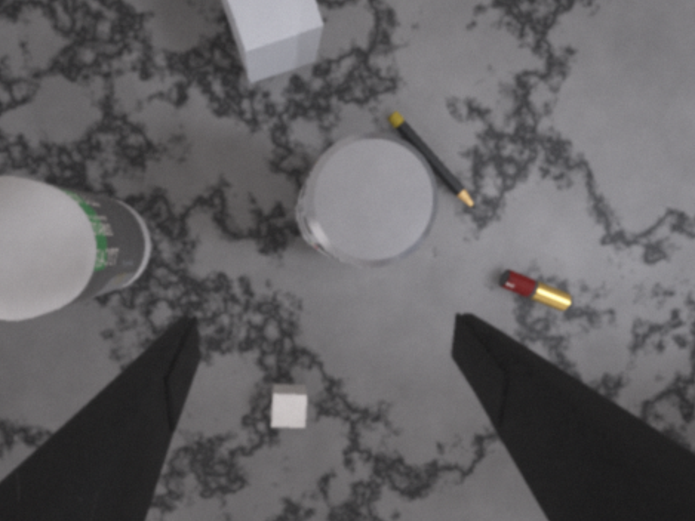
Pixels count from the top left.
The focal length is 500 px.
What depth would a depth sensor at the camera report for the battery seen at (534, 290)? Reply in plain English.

Measured from the camera, the battery seen at (534, 290) is 37.3 centimeters away.

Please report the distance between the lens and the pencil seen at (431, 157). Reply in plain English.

The camera is separated from the pencil seen at (431, 157) by 36.3 centimeters.

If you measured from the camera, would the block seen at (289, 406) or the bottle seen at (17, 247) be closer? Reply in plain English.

Checking the block seen at (289, 406) against the bottle seen at (17, 247), the one with less depth is the bottle.

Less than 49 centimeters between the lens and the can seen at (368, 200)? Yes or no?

yes

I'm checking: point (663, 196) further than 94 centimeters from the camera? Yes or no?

no

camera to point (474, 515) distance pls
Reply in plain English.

The distance from the camera to point (474, 515) is 39.1 centimeters.

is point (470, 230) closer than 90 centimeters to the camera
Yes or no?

yes

